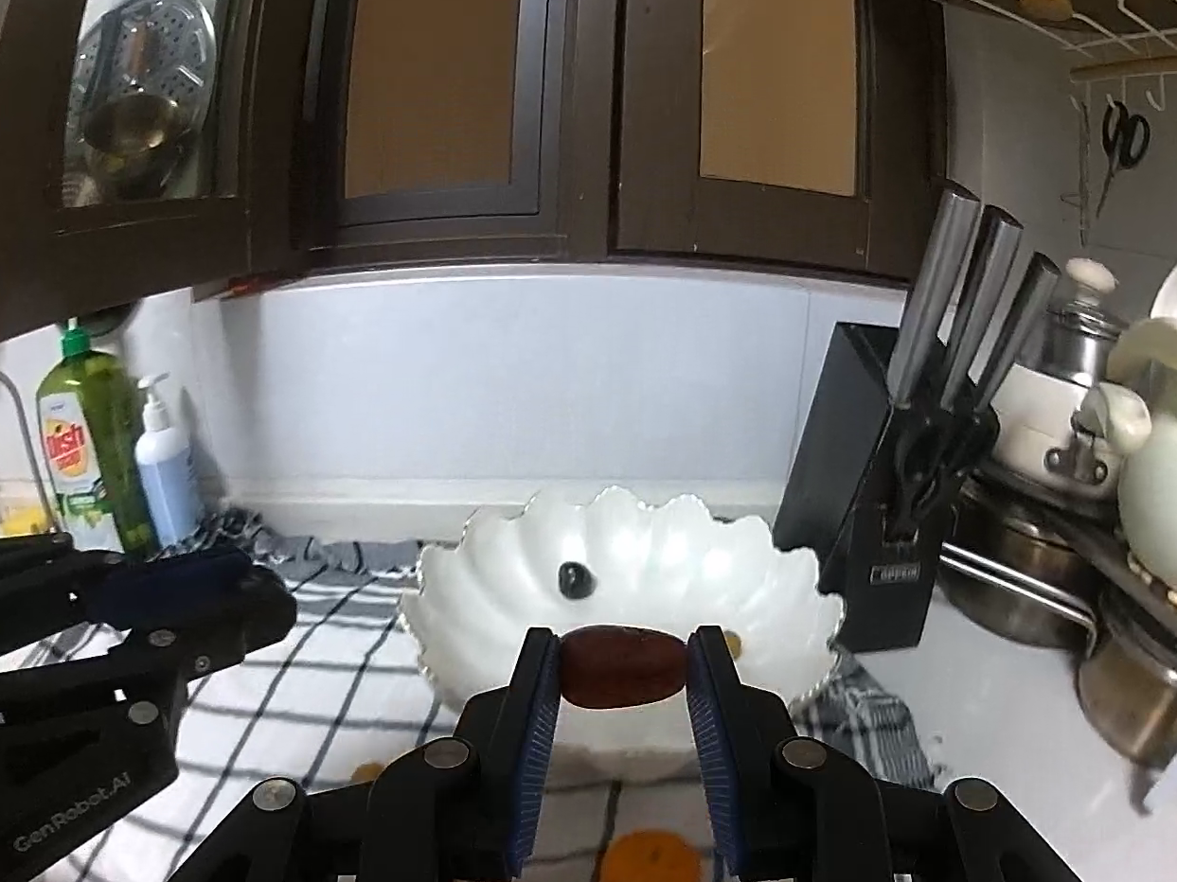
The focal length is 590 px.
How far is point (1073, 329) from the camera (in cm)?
34.1
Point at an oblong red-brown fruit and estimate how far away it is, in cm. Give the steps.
Position in the image: (612, 664)
Edges: (623, 626), (623, 707)
Span in the image = 707 - 626 = 81 px
Actual span ≈ 1.8 cm
Distance from the camera = focal length * actual span / span in the image = 590 * 1.8 / 81 = 13.1 cm
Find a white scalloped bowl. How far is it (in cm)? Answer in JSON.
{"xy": [669, 567], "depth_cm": 47.5}
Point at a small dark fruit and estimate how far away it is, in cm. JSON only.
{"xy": [575, 579], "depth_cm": 45.1}
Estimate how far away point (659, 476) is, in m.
0.552
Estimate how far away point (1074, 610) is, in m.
0.336
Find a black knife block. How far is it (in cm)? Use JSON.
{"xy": [843, 485], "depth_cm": 38.5}
